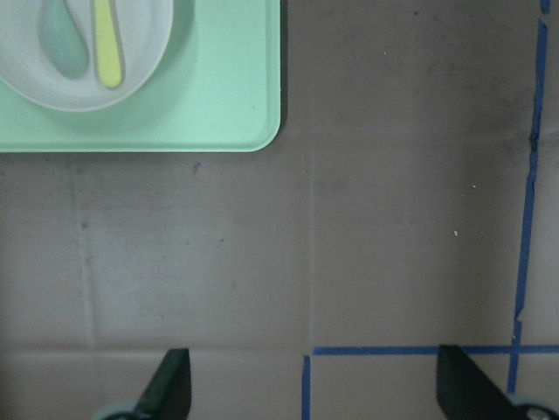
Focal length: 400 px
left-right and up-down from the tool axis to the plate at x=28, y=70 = 27.0cm to the left, 17.6cm up
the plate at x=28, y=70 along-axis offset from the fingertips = 26.6cm
